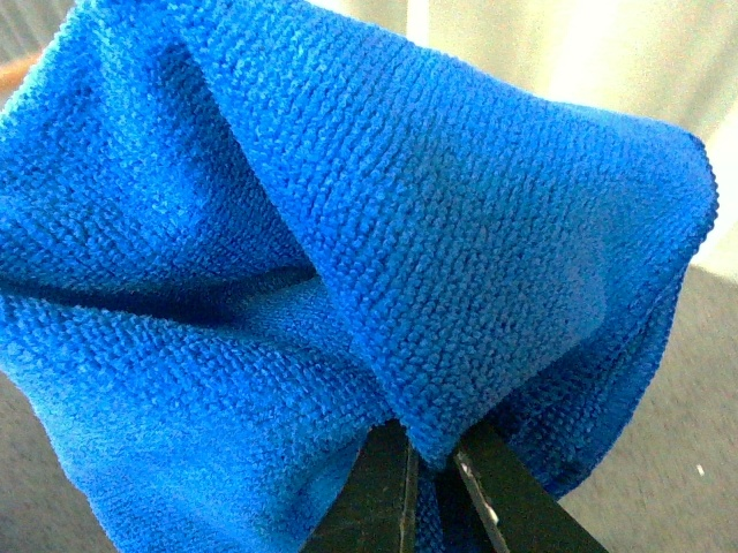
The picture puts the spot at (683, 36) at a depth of 0.353 m.
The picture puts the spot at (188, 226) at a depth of 0.082 m.
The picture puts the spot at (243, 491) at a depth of 0.089 m.
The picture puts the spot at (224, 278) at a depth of 0.092 m.
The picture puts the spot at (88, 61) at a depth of 0.073 m.
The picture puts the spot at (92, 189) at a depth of 0.078 m.
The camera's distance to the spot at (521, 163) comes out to 0.078 m.
